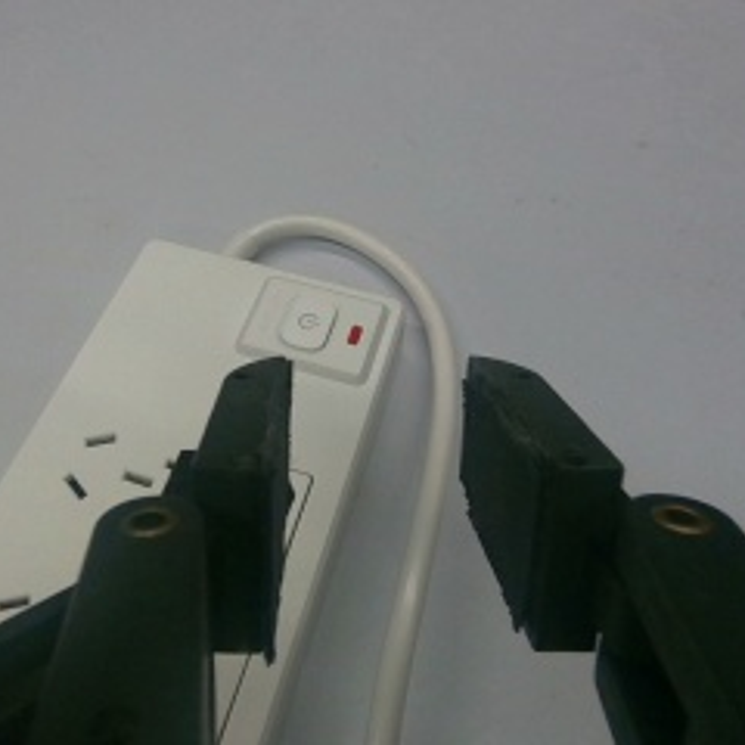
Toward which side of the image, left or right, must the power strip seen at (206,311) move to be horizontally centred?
Right.
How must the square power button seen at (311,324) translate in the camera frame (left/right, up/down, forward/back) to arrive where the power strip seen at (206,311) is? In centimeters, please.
3.1 cm to the left, 0.4 cm up and 0.6 cm forward.
